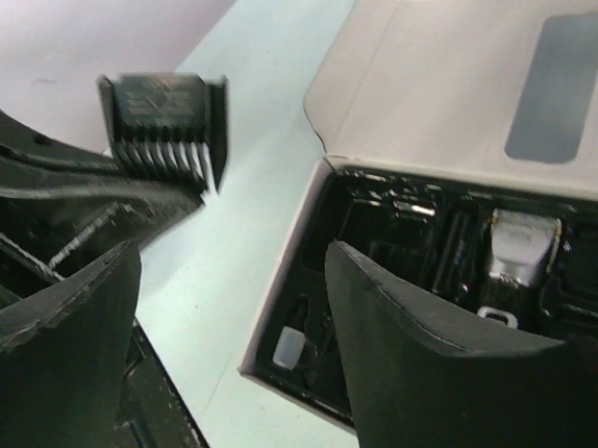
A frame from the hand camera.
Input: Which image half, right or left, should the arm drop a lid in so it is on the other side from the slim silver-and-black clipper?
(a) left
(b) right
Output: a
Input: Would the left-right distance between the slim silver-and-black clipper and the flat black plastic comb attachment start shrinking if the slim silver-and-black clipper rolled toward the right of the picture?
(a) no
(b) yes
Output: a
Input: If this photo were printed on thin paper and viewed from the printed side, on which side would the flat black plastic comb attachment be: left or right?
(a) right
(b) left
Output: b
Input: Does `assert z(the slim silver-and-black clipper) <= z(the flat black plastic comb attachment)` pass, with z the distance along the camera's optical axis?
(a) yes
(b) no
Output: b
